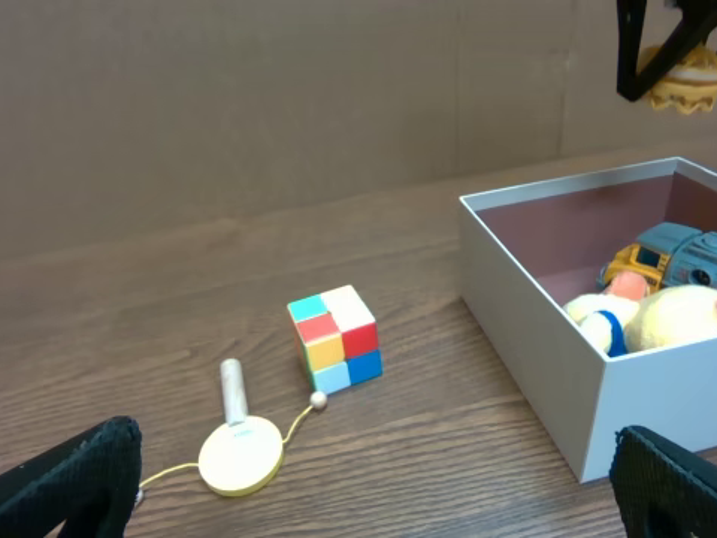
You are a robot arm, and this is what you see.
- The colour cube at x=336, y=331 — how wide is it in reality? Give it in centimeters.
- 5.1 centimeters
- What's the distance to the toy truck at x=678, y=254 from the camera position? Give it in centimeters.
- 32.3 centimeters
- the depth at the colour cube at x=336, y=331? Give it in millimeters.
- 315 millimeters
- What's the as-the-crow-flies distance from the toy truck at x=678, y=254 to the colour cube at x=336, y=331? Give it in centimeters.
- 23.4 centimeters
